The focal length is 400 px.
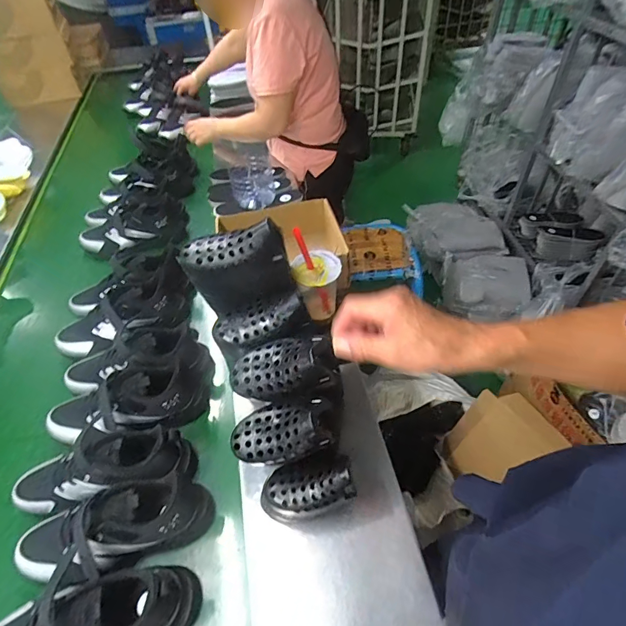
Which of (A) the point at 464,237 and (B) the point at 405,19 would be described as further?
(B) the point at 405,19

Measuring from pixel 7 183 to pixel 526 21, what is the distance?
1.70m

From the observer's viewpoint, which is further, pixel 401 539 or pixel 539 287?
pixel 539 287

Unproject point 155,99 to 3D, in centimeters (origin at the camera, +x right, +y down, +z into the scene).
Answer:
(-59.9, -81.1, 152.4)

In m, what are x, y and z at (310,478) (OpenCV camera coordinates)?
(-0.004, 0.221, 0.535)

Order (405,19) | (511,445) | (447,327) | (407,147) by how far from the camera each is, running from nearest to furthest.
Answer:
(447,327), (511,445), (405,19), (407,147)

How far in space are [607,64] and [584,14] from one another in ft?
0.53

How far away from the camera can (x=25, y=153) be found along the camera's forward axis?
124.9cm

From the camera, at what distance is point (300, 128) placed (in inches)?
43.71

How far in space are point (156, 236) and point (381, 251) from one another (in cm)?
61.3

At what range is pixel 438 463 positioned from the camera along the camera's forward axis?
1.10 m

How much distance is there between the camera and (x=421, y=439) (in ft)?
3.85

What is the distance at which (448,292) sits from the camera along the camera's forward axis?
1.49 m

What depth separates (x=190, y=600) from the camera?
54.7 centimetres

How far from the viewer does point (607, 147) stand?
3.703ft

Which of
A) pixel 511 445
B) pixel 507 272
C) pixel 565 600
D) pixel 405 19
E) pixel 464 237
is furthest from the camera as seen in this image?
pixel 405 19

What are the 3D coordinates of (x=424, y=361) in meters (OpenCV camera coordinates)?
(0.104, 0.045, 0.372)

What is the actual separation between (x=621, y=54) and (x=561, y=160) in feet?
0.99

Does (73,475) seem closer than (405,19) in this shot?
Yes

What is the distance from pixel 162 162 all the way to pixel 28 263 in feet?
1.49

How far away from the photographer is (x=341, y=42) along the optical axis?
2.03 m

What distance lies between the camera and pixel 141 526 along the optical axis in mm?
539

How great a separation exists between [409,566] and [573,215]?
5.275 feet
